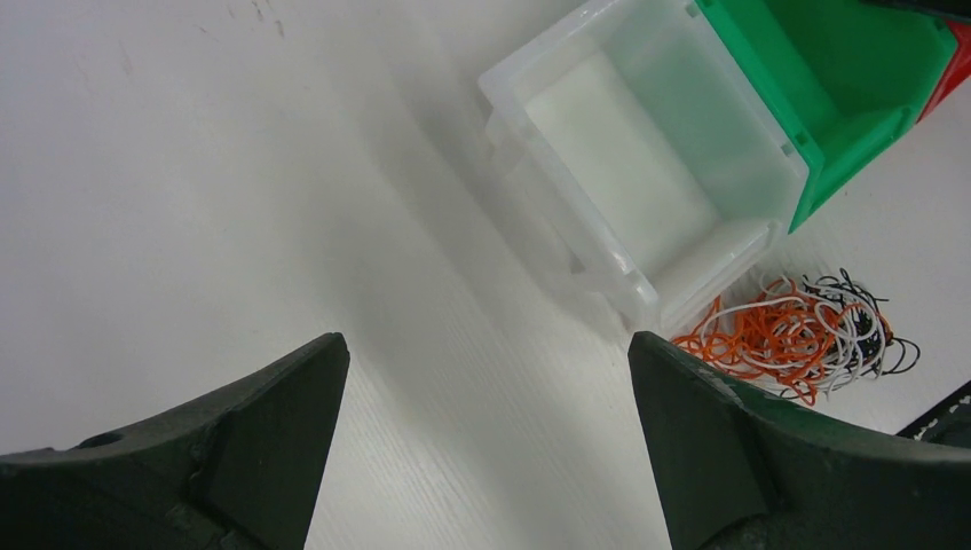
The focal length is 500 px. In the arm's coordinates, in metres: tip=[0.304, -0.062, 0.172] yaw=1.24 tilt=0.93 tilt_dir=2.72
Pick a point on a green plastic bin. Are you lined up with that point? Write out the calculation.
Green plastic bin: at (844, 60)
Going straight down, the gripper lands at: (459, 316)
Gap right in the image ≈ 0.251 m
Gap up in the image ≈ 0.163 m
Image right, in the arm's axes = (cos(yaw), sin(yaw)) = (cos(1.24), sin(1.24)) = (0.325, 0.946)
Image up, in the arm's axes = (-sin(yaw), cos(yaw)) = (-0.946, 0.325)
Move = gap right × image right + gap up × image up = 0.251 × (0.325, 0.946) + 0.163 × (-0.946, 0.325) = (-0.073, 0.290) m
New position = tip + move = (0.304, -0.062) + (-0.073, 0.290) = (0.231, 0.228) m
Length of the move = √((-0.073)² + 0.290²) = 0.299 m
Lined up (within 0.02 m)? 0.299 ≥ 0.02, so no
